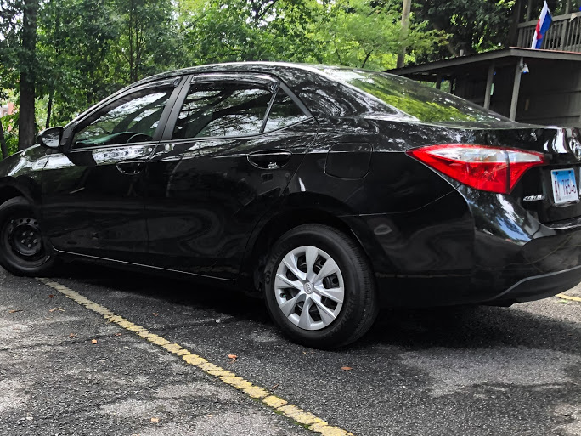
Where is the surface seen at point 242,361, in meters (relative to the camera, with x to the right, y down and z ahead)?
(-0.25, 0.75, 3.25)

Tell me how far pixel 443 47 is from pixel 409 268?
2326cm

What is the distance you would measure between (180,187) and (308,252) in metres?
1.04

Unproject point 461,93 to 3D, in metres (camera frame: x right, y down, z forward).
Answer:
(6.65, -4.81, 24.19)

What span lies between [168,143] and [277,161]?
95 centimetres

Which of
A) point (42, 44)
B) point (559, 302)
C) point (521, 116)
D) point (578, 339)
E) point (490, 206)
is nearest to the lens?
point (490, 206)

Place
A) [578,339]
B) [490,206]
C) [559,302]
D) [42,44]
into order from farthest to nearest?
1. [42,44]
2. [559,302]
3. [578,339]
4. [490,206]

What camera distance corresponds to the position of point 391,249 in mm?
3170

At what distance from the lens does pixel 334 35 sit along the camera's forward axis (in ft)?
77.7

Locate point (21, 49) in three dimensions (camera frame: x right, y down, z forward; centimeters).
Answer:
(-705, -441, 1639)

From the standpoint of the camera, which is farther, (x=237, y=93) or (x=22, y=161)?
(x=22, y=161)

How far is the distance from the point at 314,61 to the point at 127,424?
22701 mm

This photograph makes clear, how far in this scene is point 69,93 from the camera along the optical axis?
17.8 meters

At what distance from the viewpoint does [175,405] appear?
105 inches

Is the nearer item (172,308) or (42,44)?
(172,308)

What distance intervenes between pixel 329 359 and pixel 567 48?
20.0m

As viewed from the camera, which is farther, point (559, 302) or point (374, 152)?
point (559, 302)

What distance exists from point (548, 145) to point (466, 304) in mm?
920

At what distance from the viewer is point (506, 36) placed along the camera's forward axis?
2294 centimetres

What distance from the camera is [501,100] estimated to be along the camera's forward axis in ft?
72.7

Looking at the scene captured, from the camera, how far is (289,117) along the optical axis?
3.66 metres

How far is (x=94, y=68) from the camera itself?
18.7 metres

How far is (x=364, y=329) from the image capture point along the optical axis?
332 centimetres
